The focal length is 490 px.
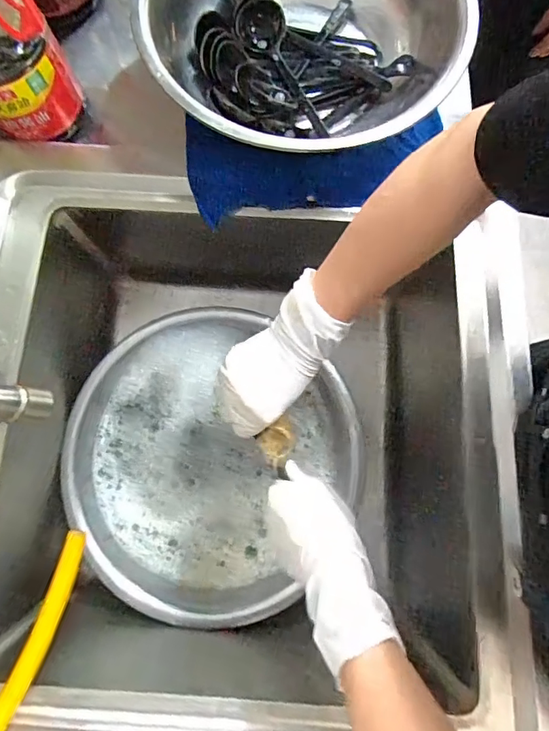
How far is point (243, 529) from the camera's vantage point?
69.0 centimetres

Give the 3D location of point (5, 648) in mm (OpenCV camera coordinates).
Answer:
(-262, 266, 513)

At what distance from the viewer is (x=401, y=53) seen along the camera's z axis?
541 mm

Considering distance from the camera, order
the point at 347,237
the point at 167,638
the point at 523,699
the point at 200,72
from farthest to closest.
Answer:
the point at 167,638 → the point at 200,72 → the point at 523,699 → the point at 347,237

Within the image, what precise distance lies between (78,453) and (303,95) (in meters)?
0.553

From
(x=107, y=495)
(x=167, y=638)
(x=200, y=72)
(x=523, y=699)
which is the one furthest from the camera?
(x=107, y=495)

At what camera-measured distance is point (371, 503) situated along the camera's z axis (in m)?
0.776

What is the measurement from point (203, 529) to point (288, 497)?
11.21 inches

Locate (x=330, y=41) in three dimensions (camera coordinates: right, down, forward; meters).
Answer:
(0.069, -0.408, 0.550)

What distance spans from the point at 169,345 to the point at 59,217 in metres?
0.224

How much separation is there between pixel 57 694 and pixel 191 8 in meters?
0.737

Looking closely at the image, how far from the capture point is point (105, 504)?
2.253 feet

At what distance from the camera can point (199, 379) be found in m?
0.686

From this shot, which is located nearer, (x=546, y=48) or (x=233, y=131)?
(x=233, y=131)

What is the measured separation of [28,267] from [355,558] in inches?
17.03

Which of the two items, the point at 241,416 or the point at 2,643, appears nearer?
the point at 241,416

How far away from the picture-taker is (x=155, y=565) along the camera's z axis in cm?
67.6

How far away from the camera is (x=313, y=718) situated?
1.548 feet

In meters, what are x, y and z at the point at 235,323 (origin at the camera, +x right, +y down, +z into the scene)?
(-0.056, -0.065, 0.678)

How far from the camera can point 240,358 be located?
1.513 feet

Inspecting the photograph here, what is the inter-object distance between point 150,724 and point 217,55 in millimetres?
666

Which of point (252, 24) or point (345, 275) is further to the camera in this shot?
point (252, 24)

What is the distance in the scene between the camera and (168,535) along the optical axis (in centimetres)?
68.7
